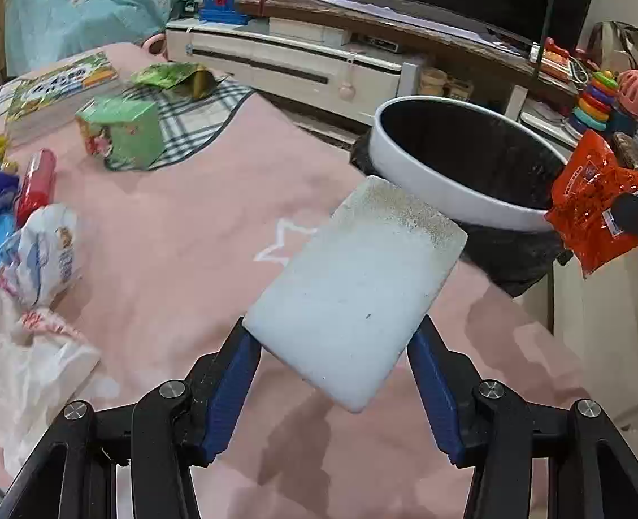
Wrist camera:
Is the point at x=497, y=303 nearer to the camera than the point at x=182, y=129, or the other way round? point at x=497, y=303
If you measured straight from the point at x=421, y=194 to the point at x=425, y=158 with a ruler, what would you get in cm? 17.3
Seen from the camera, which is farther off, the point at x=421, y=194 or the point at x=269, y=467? point at x=421, y=194
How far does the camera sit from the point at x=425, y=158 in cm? 37.8
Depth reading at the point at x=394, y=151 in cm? 23.8
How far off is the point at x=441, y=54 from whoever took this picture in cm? 88.7
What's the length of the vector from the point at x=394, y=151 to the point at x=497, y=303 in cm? 12.7
